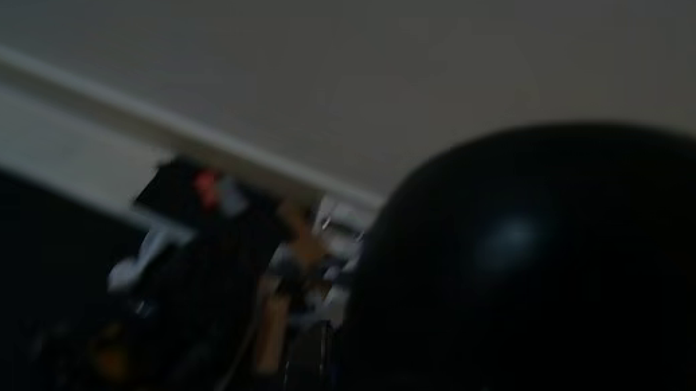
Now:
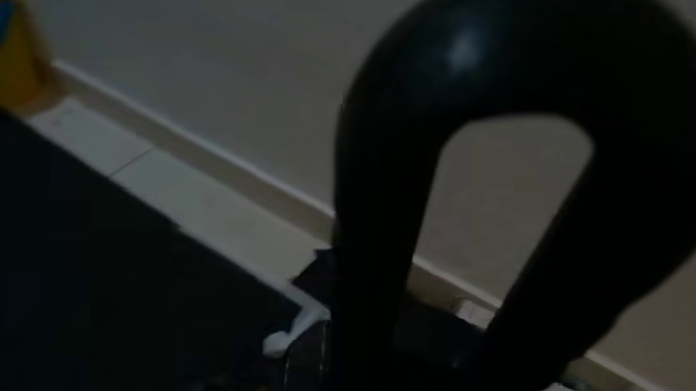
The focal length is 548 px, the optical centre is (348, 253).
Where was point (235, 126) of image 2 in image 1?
[24, 27]
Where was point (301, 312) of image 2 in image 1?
[148, 235]
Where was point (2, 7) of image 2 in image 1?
out of view
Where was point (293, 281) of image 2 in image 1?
[135, 201]
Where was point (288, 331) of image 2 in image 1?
[135, 258]
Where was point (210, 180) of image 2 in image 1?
[16, 99]
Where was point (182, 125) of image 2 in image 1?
out of view
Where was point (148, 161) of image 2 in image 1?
out of view
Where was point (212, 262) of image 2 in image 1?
[35, 195]
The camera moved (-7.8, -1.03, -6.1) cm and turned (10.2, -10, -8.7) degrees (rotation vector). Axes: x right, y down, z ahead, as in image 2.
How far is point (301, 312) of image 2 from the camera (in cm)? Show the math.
In image 1: (148, 235)
Lens distortion: small
With the camera's turn undone = (148, 235) rotated by (-10.2, 10, 8.7) degrees = (247, 310)
Parallax in x = 247 - 301 = -54 px
Pixels from centre = 247 - 348 = -101 px
Depth = (focal length * move right - pixels from centre * move ahead) / parallax = (548 * (-7.8) - (-101) * (-6.1)) / (-54) = (-4274.4 - 616.1) / (-54) = -4890.5 / (-54) = 90.6 cm
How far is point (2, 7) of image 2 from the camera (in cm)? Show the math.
In image 1: out of view, so can't triangulate
Depth ≈ 107.0 cm
